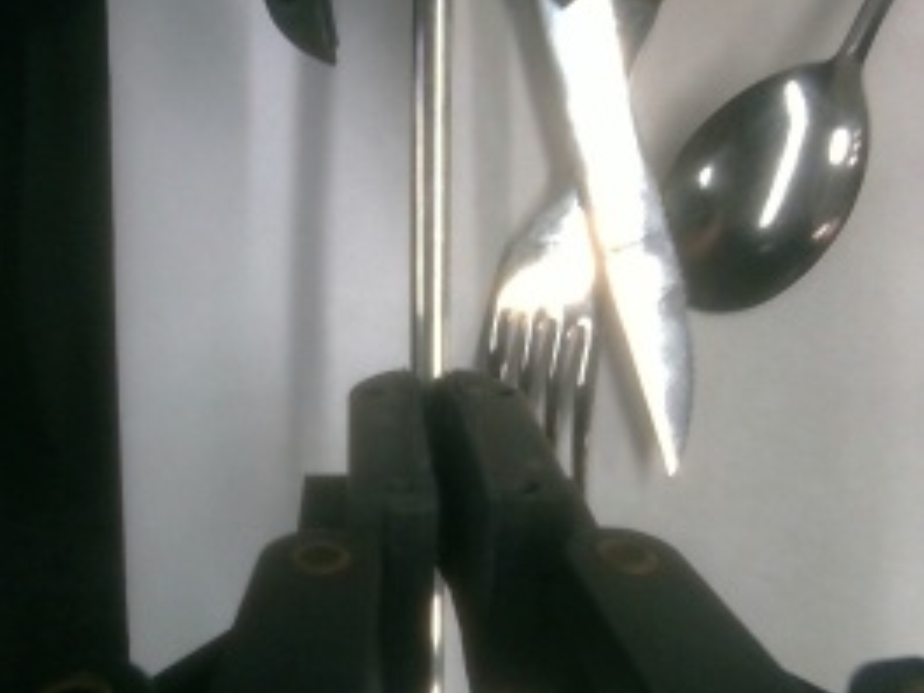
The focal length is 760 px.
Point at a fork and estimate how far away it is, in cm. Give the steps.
Location: (540, 341)
Endpoints: (484, 341), (596, 341)
Apparent size = 596 - 484 = 112 px
Physical size ≈ 2.3 cm
Distance = focal length * physical size / apparent size = 760 * 2.3 / 112 = 15.6 cm
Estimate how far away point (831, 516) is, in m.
0.167
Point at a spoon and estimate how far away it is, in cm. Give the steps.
Location: (764, 180)
Endpoints: (753, 85), (860, 191)
Apparent size = sqrt((860 - 753)^2 + (191 - 85)^2) = 151 px
Physical size ≈ 3.0 cm
Distance = focal length * physical size / apparent size = 760 * 3.0 / 151 = 15.1 cm
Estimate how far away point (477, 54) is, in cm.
15.1
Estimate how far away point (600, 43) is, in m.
0.148
